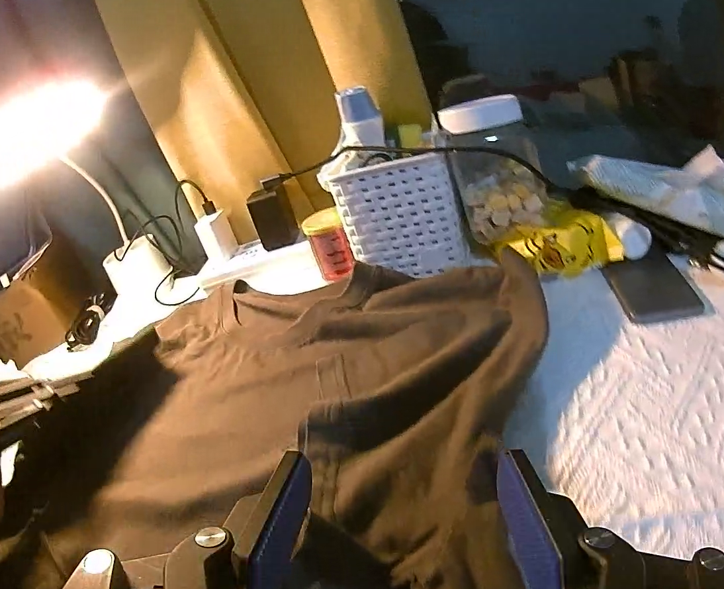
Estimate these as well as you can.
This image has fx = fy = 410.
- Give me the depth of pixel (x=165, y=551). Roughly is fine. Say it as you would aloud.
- Twenty centimetres
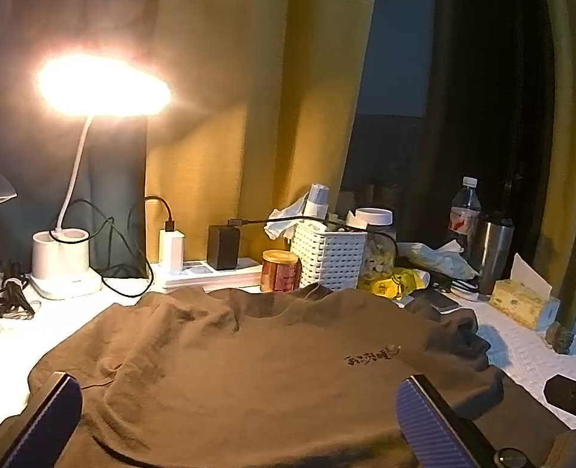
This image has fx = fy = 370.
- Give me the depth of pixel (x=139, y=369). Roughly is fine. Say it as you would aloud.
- Thirty-one centimetres
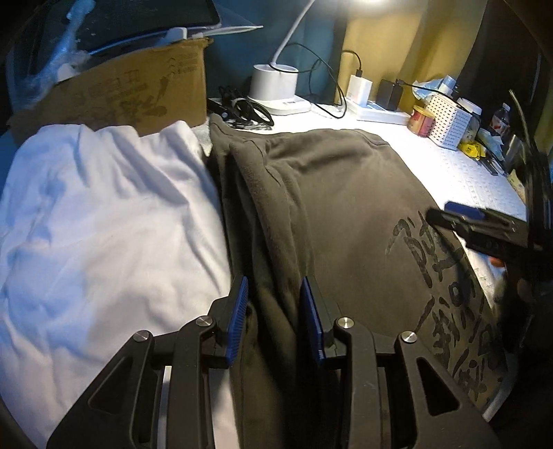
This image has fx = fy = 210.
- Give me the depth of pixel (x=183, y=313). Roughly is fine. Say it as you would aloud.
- Ten centimetres
